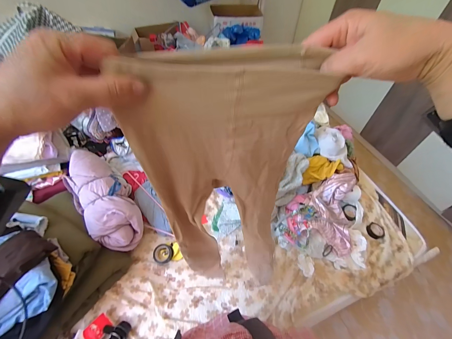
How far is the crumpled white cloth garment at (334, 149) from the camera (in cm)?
103.1
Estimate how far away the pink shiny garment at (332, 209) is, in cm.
90.5
